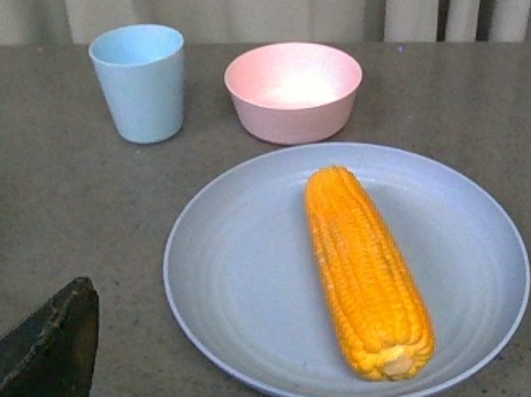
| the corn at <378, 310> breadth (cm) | 4.7 |
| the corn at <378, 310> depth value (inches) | 13.1 |
